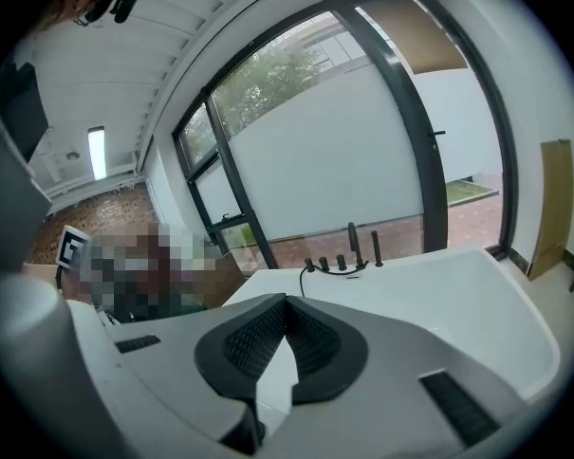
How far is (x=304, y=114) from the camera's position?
3.057 feet

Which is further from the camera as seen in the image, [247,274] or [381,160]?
[247,274]

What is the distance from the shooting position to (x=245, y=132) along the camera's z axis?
47.46 inches

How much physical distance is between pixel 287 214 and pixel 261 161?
56.2 cm

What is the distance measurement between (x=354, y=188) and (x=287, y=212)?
25.18 inches

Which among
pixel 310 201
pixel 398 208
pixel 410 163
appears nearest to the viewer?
pixel 410 163

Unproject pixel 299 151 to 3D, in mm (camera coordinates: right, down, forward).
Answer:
(99, -637, 1074)

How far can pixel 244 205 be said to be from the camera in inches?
58.22

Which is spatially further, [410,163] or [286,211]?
[286,211]

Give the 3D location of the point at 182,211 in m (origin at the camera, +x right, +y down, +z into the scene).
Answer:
(-1.446, -0.236, 1.732)

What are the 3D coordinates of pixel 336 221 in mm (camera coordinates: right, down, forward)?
(418, -67, 1173)

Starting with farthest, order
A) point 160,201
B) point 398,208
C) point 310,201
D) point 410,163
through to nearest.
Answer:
point 160,201 → point 310,201 → point 398,208 → point 410,163

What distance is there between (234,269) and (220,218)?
85.2 centimetres

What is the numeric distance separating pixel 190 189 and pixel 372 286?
2355mm

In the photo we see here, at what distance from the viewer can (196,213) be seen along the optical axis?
1.890 metres

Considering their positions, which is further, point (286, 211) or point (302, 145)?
point (286, 211)

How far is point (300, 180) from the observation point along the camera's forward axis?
1172mm

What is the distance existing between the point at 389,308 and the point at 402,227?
29.96 inches

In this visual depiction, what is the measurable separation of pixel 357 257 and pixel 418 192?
72.0cm

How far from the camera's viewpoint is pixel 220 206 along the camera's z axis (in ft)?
5.687

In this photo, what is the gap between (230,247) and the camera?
2117 mm

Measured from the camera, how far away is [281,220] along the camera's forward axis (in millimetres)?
1418

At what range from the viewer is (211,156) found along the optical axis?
139.6 cm
